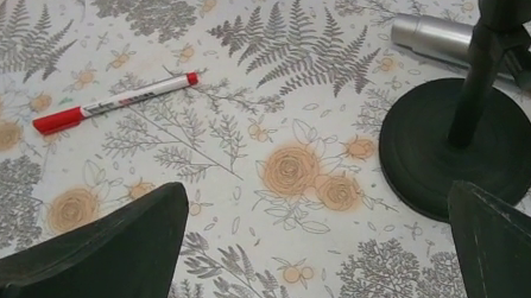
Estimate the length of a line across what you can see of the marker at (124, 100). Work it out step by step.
Actual size: about 14.0 cm
Opposite edges: (36, 128), (197, 78)
Size in the image = sqrt((197 - 36)^2 + (128 - 78)^2) = 169 px
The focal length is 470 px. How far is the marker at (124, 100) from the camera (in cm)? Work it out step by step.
Distance from the camera = focal length * actual size / size in the image = 470 * 14.0 / 169 = 38.9 cm
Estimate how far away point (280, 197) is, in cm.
34.8
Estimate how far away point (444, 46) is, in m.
0.37
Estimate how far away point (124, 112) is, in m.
0.40
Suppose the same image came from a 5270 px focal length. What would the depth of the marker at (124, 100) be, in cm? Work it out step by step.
Distance from the camera = focal length * actual size / size in the image = 5270 * 14.0 / 169 = 436.6 cm
